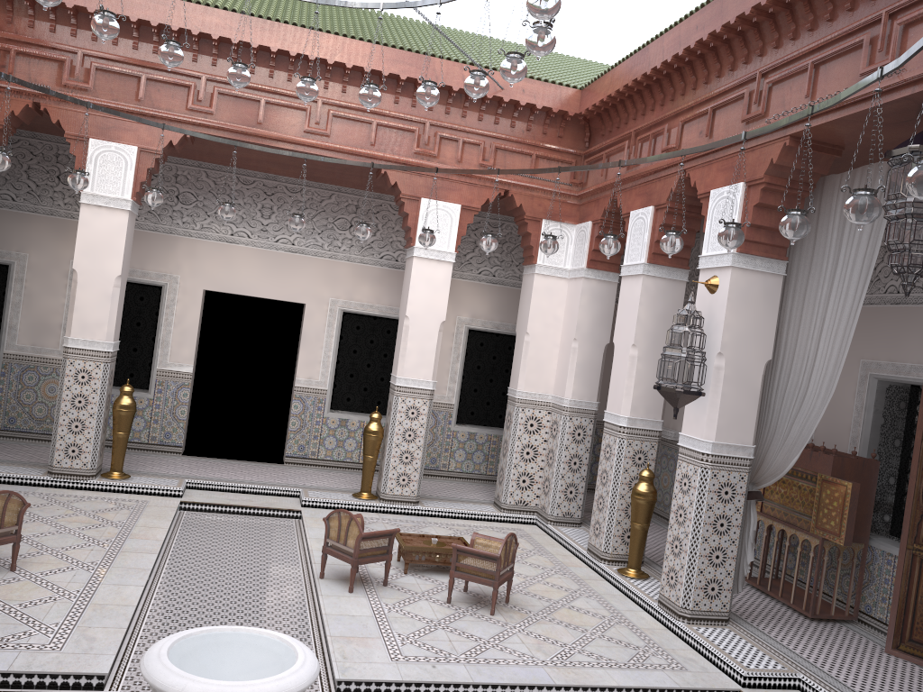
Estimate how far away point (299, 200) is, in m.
3.61
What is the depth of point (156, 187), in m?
3.38
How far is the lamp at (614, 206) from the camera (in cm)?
298.2
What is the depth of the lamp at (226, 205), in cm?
358.3
